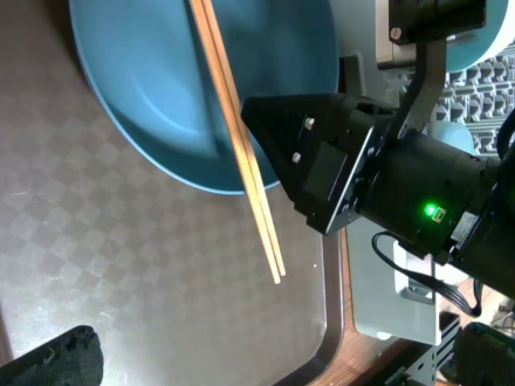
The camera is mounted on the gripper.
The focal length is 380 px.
tool tip to the light blue bowl at (136, 34), distance please

~23.2 cm.

